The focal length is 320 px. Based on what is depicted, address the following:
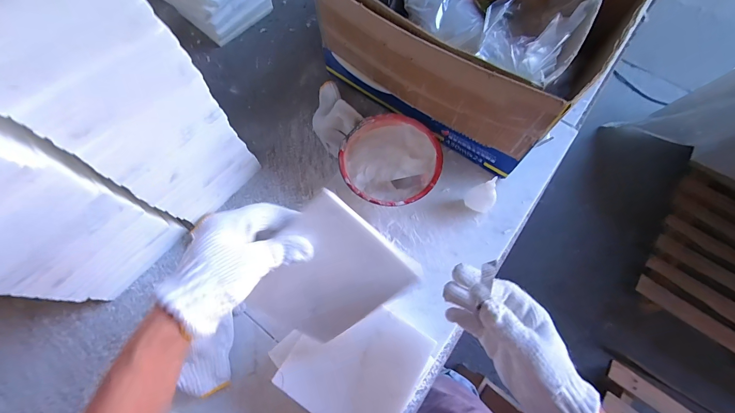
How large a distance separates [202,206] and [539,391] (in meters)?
0.521

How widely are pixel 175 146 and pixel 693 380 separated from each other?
164.7 cm

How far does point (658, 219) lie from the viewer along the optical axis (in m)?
1.173

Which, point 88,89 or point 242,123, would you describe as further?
point 242,123

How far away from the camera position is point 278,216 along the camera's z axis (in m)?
0.294

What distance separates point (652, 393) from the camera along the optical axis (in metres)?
0.993

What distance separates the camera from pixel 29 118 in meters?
0.281

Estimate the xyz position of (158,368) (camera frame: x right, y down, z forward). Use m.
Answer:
(-0.150, 0.116, 0.228)

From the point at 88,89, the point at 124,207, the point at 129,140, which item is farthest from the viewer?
the point at 124,207

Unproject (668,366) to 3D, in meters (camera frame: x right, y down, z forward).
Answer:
(1.032, 0.548, 1.094)

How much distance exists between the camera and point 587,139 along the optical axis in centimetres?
167.5

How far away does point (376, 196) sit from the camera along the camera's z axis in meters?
0.520

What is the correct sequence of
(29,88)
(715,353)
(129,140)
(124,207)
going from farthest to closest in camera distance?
(715,353)
(124,207)
(129,140)
(29,88)

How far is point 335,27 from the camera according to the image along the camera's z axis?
509 millimetres

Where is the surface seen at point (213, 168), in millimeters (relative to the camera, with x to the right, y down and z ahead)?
(-238, -59, 494)

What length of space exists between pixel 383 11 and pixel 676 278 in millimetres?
1335

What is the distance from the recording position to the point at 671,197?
117.1cm

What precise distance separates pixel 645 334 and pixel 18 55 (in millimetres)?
1628

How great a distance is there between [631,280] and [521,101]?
1092 millimetres

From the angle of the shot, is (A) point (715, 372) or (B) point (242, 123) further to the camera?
(A) point (715, 372)

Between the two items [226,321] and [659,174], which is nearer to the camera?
[226,321]

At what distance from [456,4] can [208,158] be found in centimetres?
45.7

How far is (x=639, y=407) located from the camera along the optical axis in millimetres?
991
